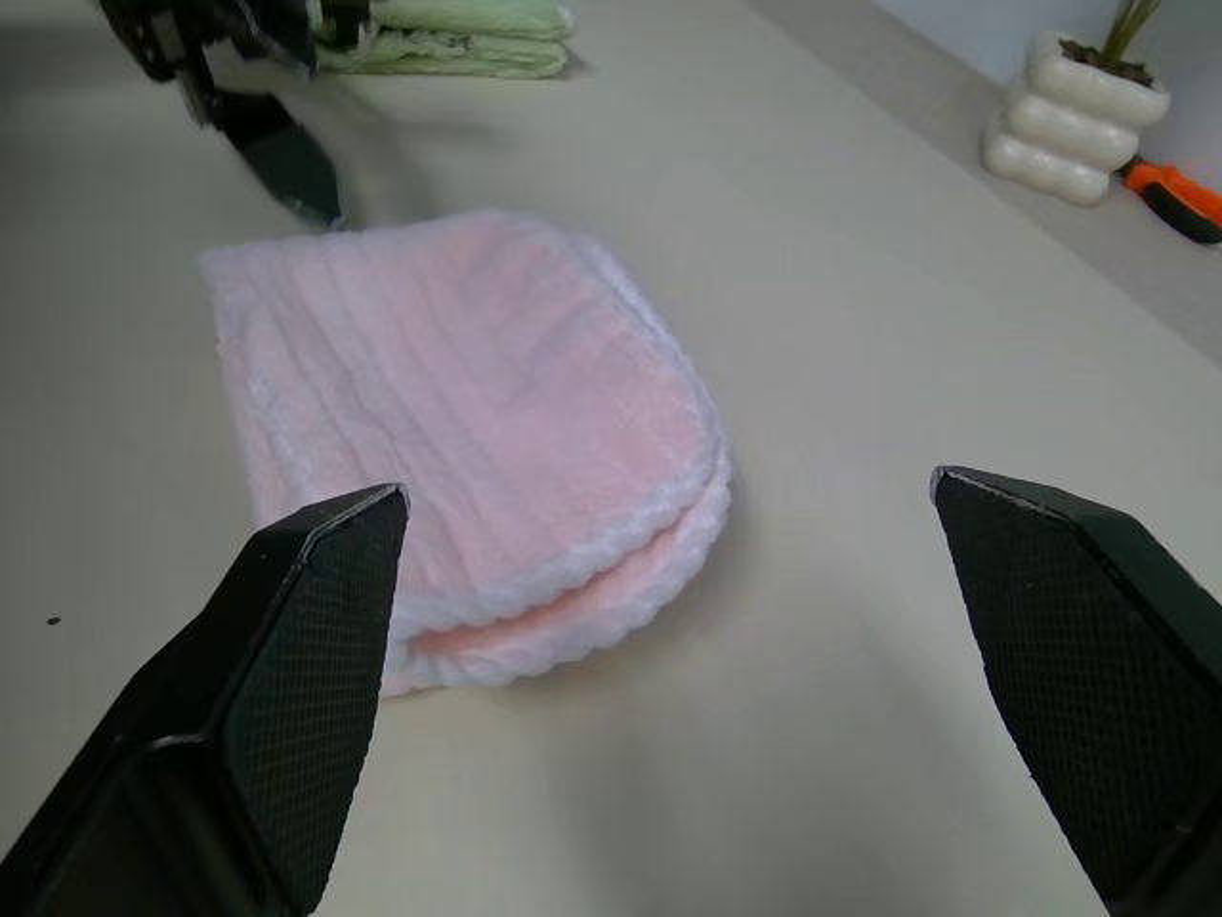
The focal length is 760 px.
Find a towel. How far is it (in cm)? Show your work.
Position in the image: (478, 358)
Opposite edges: (252, 486), (712, 400)
Span in the image = sqrt((712 - 252)^2 + (486 - 400)^2) = 468 px
True span: about 13.7 cm
Depth = focal length * true span / span in the image = 760 * 13.7 / 468 = 22.2 cm
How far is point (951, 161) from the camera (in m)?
0.538
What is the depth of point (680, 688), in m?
0.203
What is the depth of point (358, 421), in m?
0.223
